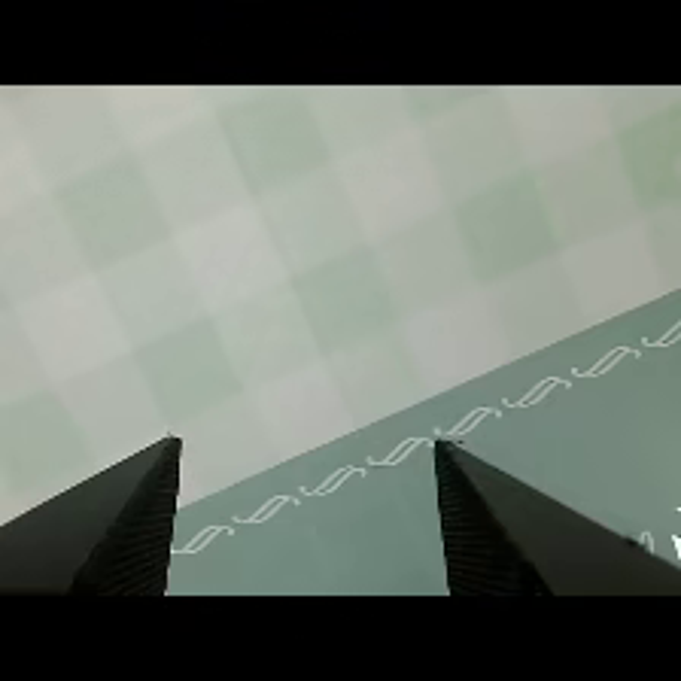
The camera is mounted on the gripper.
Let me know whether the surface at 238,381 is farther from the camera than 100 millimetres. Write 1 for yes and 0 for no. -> 1
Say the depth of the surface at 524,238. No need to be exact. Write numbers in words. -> three hundred twenty-eight millimetres
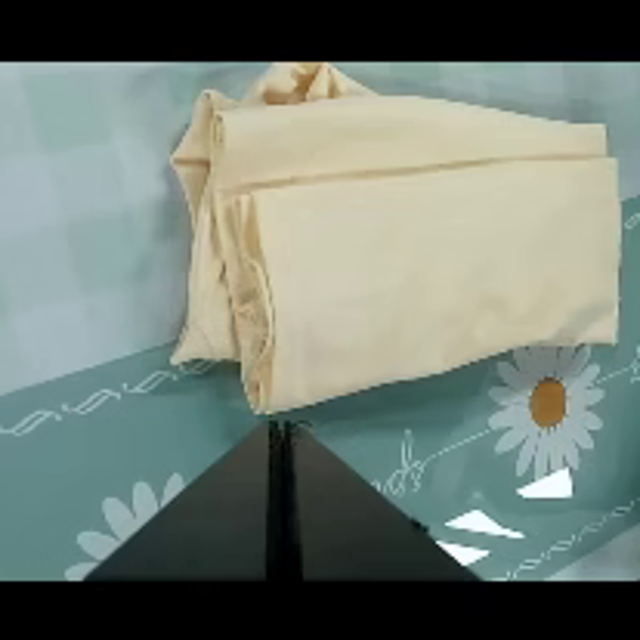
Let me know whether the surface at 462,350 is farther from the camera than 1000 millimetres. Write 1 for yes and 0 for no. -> 0
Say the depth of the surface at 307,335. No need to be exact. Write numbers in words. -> three hundred eighty-seven millimetres
